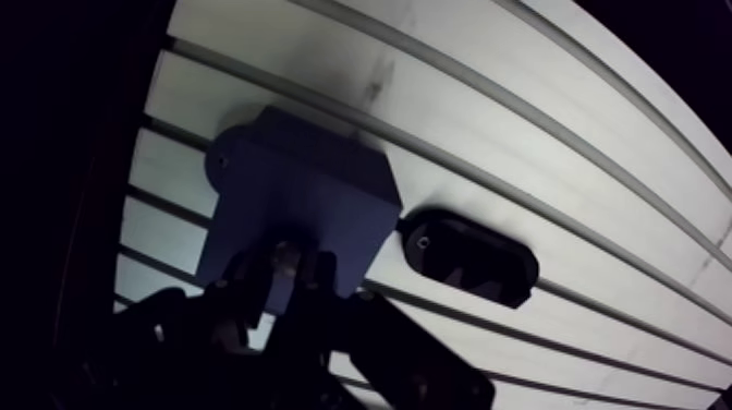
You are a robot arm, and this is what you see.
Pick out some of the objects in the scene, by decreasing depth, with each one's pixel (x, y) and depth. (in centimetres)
1. black plastic part: [444, 246]; 24.7 cm
2. black plastic part: [279, 170]; 16.7 cm

